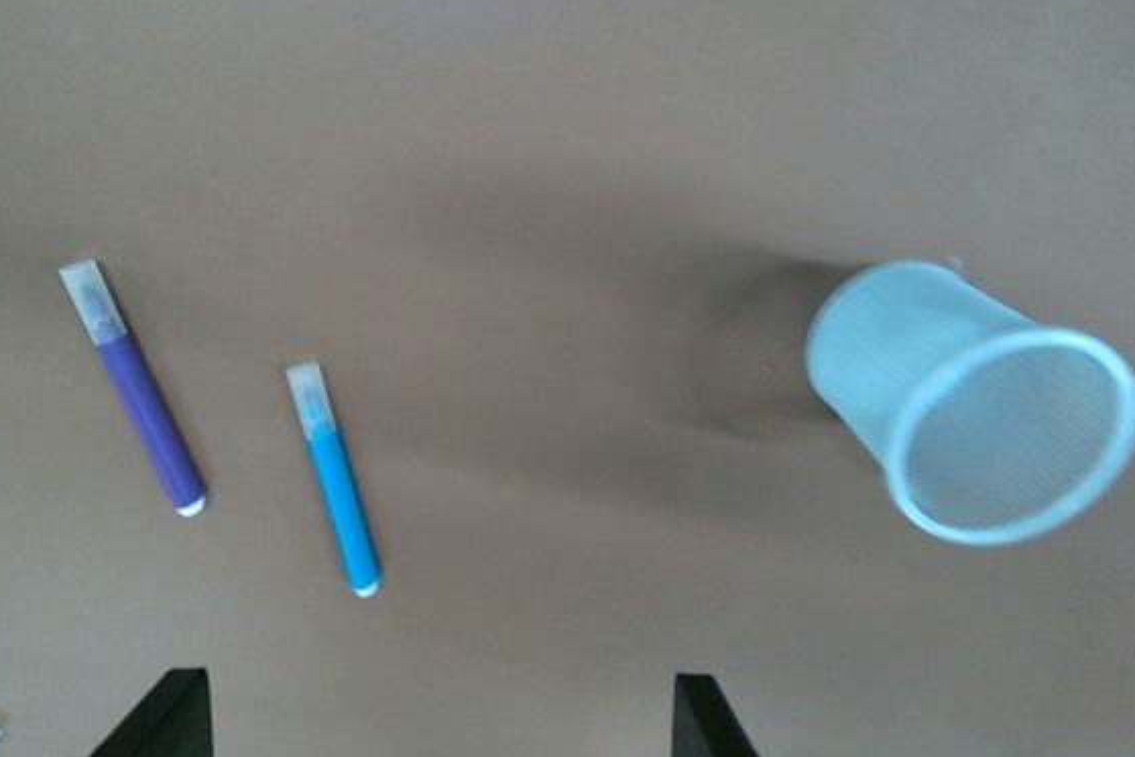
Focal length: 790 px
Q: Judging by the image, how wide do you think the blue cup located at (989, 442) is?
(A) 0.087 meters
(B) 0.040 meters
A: (A)
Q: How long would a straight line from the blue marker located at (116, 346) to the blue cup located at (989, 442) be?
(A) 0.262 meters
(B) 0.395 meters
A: (B)
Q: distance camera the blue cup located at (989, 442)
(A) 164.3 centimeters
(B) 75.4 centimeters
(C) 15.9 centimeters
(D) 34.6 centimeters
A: (D)
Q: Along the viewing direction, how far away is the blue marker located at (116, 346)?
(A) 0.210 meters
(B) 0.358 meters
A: (B)
